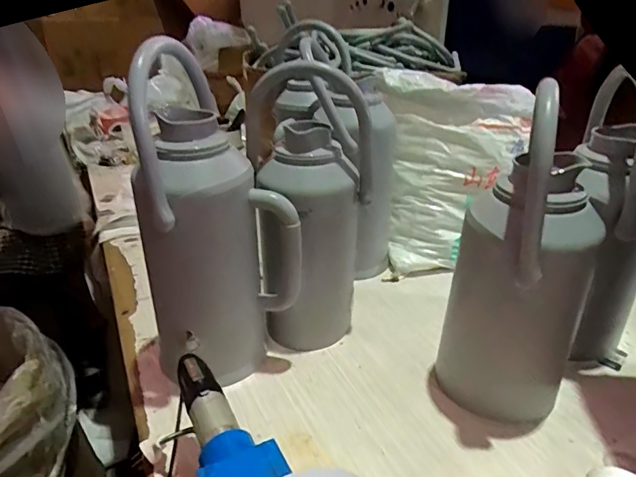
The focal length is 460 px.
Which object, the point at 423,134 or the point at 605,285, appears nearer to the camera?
the point at 605,285

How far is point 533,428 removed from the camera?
626 millimetres

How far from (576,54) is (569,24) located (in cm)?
7.7

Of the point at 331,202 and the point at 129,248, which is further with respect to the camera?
the point at 129,248

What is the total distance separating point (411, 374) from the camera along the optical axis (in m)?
0.715

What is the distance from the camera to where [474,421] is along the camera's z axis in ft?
2.083

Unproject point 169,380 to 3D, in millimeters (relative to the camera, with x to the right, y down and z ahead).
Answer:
(-227, 218, 704)

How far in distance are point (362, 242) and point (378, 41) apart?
707 mm

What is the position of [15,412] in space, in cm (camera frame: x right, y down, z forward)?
(-50.4, 29.0, 76.7)

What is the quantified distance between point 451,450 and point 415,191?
1.671 ft

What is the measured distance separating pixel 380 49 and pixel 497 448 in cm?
109.7

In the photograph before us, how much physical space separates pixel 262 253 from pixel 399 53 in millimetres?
940

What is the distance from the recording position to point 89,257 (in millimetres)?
1121

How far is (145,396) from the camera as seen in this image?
66.3cm

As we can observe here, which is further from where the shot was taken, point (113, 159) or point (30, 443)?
point (113, 159)

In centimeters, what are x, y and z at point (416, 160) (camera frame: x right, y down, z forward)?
(20.1, -16.0, 93.9)

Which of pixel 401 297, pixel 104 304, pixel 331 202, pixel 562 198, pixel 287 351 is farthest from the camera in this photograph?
pixel 104 304

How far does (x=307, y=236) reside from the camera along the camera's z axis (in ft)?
2.237

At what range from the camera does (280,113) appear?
0.925 m

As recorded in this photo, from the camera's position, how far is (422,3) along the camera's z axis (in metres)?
1.924

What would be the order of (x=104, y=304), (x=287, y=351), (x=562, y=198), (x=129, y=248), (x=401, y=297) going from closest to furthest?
(x=562, y=198)
(x=287, y=351)
(x=401, y=297)
(x=129, y=248)
(x=104, y=304)

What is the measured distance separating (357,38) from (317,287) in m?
0.848

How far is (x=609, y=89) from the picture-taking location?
25.33 inches
